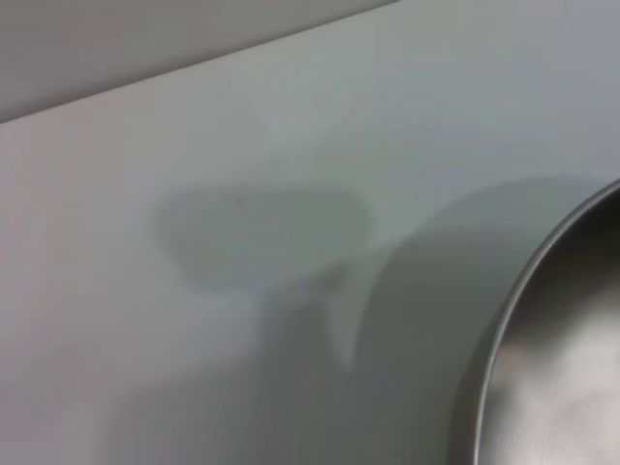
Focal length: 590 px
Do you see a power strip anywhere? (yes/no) no
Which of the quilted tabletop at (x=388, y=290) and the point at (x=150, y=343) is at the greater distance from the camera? not in this picture
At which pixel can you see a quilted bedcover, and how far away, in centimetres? can't see any quilted bedcover
